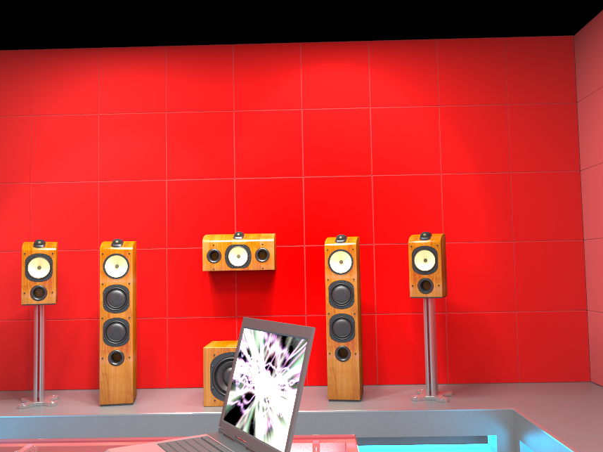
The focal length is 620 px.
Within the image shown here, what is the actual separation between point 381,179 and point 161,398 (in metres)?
2.15

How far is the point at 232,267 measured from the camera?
4265 mm

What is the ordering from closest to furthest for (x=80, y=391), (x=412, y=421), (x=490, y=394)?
(x=412, y=421), (x=490, y=394), (x=80, y=391)

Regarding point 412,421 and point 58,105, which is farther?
point 58,105

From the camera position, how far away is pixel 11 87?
4.61 metres

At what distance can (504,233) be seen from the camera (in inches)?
176

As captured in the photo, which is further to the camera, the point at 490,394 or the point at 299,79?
the point at 299,79

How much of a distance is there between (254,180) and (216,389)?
60.0 inches

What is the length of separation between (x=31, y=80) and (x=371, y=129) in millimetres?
2536

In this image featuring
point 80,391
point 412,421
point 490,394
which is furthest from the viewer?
point 80,391

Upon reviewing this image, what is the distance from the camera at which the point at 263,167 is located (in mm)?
4542

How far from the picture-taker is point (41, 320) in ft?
13.1

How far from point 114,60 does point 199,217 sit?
1331 mm

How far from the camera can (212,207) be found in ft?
14.8

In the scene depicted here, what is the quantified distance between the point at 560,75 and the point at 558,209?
978mm

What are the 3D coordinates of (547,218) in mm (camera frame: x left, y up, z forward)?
(-1769, 51, 4483)

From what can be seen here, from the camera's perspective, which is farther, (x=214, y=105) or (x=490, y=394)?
(x=214, y=105)

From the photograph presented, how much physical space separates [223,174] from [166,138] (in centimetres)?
50

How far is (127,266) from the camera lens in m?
3.98

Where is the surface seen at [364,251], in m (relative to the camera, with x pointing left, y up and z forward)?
(-0.45, -0.18, 4.49)

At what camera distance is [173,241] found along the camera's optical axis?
14.8ft

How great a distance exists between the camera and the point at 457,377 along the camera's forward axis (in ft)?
14.5

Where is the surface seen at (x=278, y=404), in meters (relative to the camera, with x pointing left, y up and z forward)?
(0.05, -0.36, 1.26)
